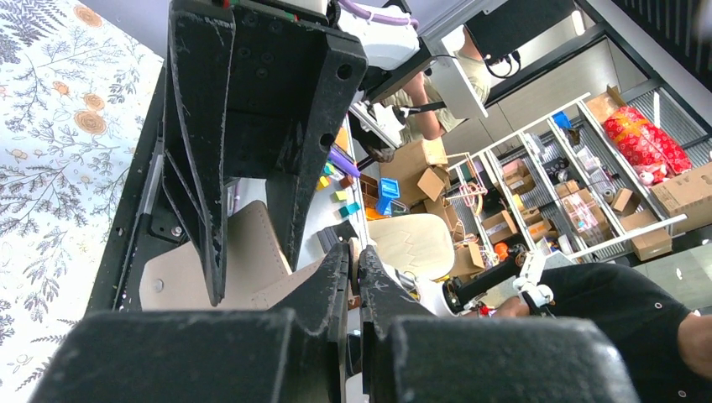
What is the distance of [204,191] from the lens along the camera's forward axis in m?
0.15

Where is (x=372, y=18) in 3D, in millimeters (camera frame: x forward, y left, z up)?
(375, -15, 196)

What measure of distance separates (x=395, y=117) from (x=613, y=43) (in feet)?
13.88

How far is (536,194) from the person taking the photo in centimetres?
383.1

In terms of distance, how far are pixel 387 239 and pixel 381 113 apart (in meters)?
0.55

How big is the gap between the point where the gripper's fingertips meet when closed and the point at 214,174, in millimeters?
66

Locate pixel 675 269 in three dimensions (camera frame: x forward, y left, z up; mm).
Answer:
(3090, -2750, -559)

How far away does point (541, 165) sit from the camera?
150.95 inches

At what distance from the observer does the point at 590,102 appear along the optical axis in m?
3.88

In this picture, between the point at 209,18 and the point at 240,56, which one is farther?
the point at 240,56

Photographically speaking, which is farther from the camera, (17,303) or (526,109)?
(526,109)

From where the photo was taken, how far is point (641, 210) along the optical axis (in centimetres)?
325.7

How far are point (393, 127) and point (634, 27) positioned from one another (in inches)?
170.68

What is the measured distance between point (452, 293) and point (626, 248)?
3036 mm

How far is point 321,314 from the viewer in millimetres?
77

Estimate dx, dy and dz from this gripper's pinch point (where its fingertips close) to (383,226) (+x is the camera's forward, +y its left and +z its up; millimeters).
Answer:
(1493, -118, -76)

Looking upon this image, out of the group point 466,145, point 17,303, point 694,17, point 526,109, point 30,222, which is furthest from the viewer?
point 466,145

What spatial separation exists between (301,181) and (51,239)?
40.0 centimetres

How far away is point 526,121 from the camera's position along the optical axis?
448.0 centimetres

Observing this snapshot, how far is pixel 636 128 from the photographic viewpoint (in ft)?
10.95

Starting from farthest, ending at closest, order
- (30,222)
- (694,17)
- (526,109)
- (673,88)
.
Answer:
(526,109), (673,88), (694,17), (30,222)

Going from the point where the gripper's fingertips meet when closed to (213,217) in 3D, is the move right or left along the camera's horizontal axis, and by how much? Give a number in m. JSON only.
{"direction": "left", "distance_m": 0.060}

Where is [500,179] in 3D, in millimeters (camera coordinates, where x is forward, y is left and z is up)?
(4027, -1600, 292)

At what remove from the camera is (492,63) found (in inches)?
34.93

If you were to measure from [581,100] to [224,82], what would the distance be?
464.6 centimetres

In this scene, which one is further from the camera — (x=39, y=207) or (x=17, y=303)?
(x=39, y=207)

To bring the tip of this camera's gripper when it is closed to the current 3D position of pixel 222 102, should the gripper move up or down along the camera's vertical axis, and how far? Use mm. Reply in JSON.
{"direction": "up", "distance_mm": 60}
